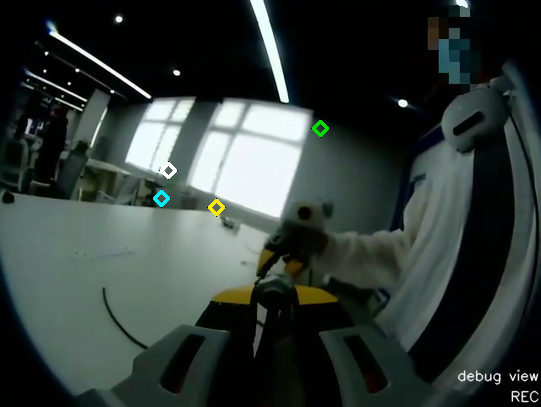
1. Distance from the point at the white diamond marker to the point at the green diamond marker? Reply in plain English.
Roughly 2.66 m.
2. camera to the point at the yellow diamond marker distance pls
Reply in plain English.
Roughly 2.66 m from the viewpoint.
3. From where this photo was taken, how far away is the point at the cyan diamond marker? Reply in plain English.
About 1.37 m.
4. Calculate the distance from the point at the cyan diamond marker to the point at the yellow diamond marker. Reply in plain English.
Best guess: 1.30 m.
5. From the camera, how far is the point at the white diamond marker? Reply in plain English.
Depth: 2.81 m.
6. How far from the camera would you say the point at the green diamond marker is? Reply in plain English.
Estimated at 2.41 m.
